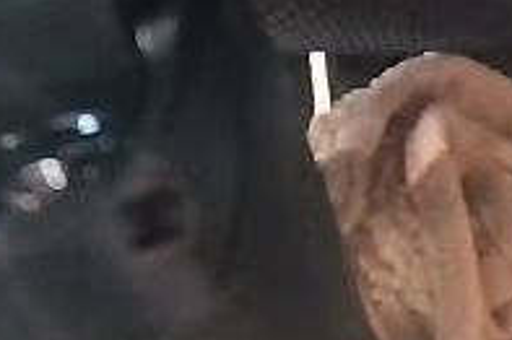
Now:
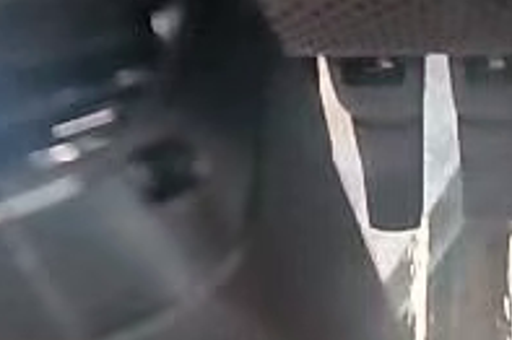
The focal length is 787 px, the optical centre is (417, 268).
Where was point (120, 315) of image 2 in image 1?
on the gripper
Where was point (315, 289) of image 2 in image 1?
on the gripper
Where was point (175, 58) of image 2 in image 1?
on the gripper
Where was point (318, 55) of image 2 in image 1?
on the gripper
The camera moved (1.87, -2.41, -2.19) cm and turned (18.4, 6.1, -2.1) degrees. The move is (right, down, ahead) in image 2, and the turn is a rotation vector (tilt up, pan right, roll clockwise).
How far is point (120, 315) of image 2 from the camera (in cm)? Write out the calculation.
Same point in image 1: it moves with the camera, so can't triangulate
Estimated depth: about 6.7 cm
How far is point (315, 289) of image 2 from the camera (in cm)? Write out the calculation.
Same point in image 1: it moves with the camera, so can't triangulate
Estimated depth: about 7.6 cm
